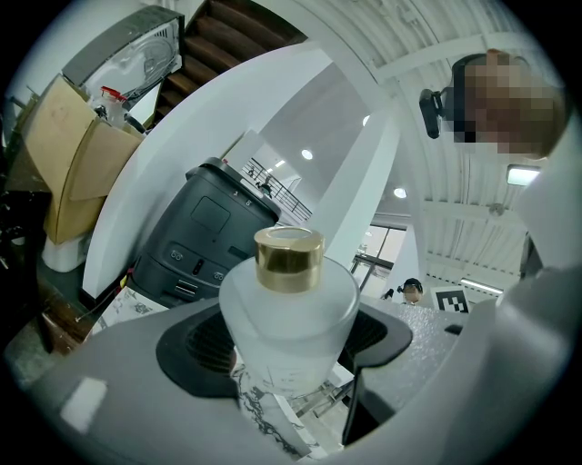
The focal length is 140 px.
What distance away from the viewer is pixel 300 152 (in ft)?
17.209

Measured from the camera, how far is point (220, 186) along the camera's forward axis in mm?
588

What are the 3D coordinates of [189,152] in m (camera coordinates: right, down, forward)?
(-0.598, -0.464, 0.633)

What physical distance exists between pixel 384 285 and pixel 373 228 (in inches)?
116.56

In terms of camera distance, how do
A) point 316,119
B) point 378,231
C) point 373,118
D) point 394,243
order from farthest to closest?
point 378,231, point 394,243, point 316,119, point 373,118

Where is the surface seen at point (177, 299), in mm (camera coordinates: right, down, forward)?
(-589, 358, 549)

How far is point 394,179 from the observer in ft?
13.399

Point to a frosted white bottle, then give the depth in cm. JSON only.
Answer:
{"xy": [288, 317], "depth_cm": 6.4}

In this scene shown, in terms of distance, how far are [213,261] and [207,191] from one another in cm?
33.9

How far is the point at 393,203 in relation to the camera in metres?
5.119

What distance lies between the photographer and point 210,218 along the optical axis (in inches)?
22.99

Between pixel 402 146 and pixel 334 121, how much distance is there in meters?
3.594

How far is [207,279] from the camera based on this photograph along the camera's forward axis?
614 millimetres

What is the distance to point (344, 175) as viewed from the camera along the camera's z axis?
0.761 meters

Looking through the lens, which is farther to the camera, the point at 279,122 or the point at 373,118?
the point at 279,122

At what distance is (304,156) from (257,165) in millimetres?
2107

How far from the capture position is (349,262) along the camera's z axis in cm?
64.7

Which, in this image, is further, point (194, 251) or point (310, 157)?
point (310, 157)
